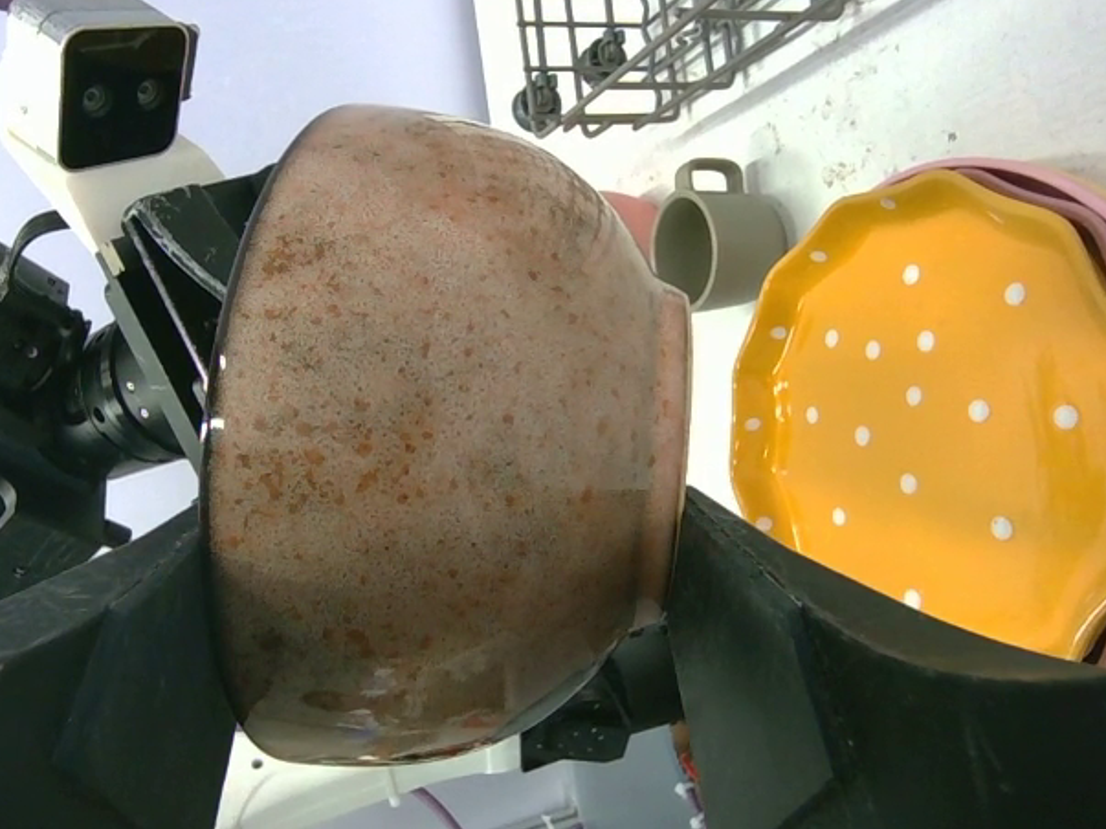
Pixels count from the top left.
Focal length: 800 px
In reality, the terracotta bowl at pixel x=448, y=386 is 2.8 inches wide.
Physically, the terracotta bowl at pixel x=448, y=386 is about 4.0 inches in length.
Between the grey-green cup and the scalloped orange white-dotted plate at pixel x=951, y=435, the one that lies farther from the camera is the grey-green cup.
